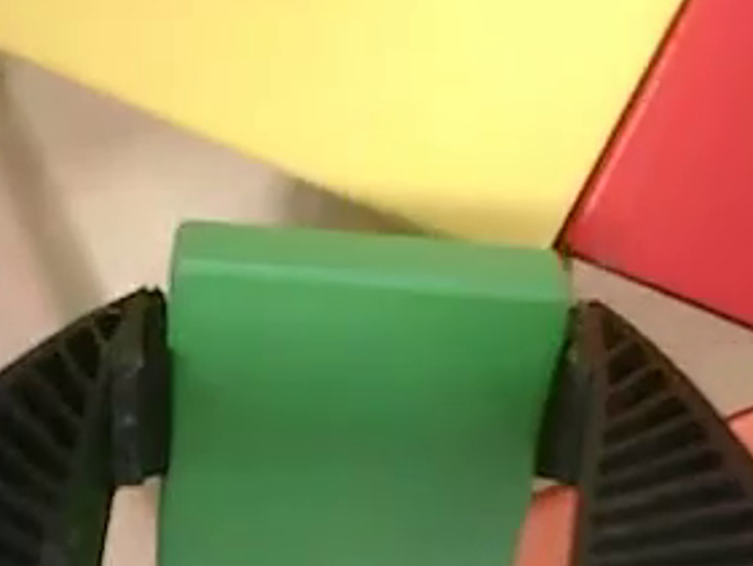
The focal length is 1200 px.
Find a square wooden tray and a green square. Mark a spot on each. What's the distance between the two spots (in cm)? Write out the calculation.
Square wooden tray: at (44, 194), depth ~ 13.0 cm
Green square: at (360, 376), depth ~ 11.3 cm
Difference in the image plane ~ 3.7 cm
Depth difference = 13.0 - 11.3 = 1.7 cm
Straight-line distance = sqrt(difference in the image plane**2 + depth difference**2) = sqrt(3.7**2 + 1.7**2) = 4.1 cm
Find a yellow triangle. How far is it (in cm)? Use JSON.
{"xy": [419, 14], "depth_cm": 12.0}
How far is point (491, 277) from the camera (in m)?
0.11
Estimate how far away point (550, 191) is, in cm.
12.6
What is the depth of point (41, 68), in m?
0.13
